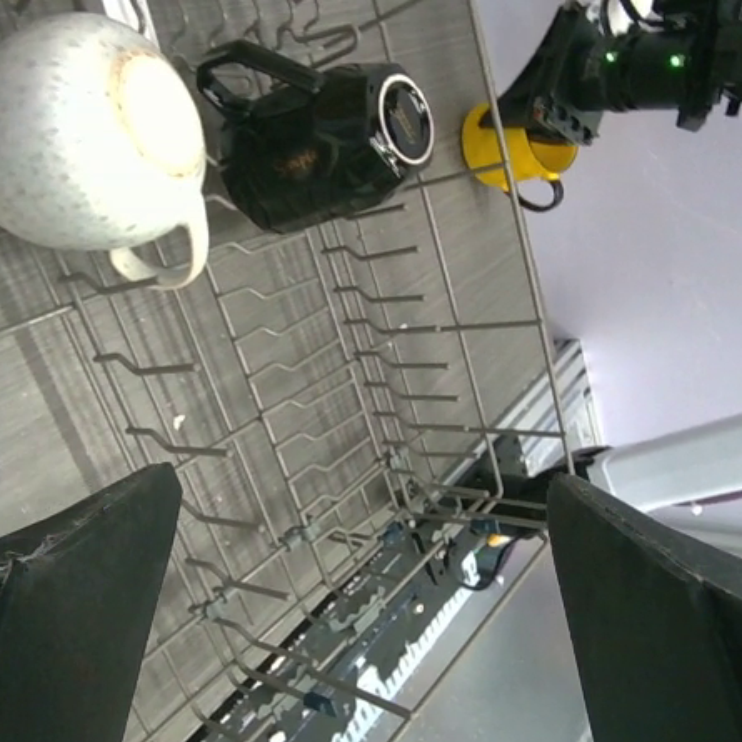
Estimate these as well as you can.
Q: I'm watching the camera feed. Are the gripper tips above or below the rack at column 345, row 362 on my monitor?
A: below
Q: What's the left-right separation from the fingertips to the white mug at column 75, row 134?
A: left: 4.4in
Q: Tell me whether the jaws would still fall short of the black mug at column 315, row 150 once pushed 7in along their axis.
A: yep
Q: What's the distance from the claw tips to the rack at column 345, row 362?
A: 15.2in
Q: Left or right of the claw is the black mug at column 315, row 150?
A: left
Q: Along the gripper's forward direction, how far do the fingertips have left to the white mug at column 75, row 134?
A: 6.0in
